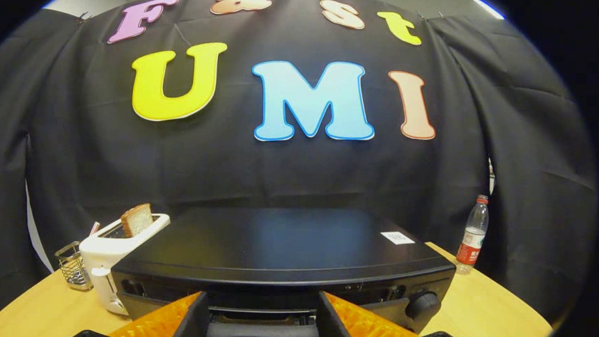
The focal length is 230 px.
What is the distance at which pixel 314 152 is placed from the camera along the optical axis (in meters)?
0.645

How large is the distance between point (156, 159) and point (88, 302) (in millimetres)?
465

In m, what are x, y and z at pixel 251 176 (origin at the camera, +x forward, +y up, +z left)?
(0.610, -0.023, 0.130)

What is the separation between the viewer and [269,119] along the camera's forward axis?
624 mm

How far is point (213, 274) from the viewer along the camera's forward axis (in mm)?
141

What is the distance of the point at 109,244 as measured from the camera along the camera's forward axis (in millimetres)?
223

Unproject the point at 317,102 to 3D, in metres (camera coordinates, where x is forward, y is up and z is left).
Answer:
(0.651, 0.224, -0.056)

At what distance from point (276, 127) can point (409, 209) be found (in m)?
0.525

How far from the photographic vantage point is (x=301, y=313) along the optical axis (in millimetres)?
128

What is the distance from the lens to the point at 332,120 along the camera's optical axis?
2.158 feet

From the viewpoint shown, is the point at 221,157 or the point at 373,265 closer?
the point at 373,265

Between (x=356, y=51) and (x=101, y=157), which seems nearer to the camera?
(x=101, y=157)

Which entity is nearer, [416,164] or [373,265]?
[373,265]

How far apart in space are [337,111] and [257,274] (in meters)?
0.607

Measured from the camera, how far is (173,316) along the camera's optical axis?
0.082m

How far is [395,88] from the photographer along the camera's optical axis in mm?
710

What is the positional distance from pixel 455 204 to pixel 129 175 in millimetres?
1096
